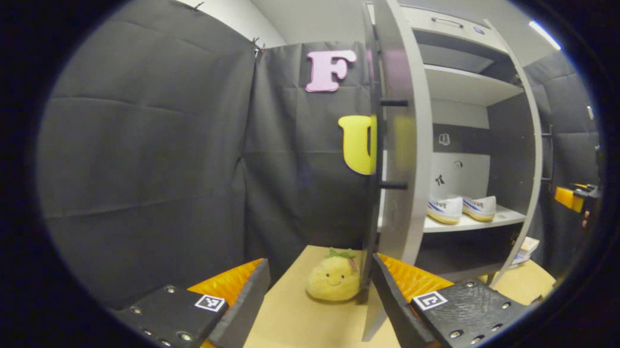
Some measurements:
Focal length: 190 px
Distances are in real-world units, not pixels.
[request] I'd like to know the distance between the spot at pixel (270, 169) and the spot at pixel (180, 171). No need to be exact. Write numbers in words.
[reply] forty-nine centimetres
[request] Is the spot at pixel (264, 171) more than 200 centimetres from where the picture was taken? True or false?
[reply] false
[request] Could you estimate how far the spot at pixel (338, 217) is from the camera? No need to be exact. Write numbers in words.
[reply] ninety-eight centimetres
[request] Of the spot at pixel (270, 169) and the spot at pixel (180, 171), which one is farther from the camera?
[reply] the spot at pixel (270, 169)
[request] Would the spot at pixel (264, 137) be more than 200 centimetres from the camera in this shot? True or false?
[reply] false
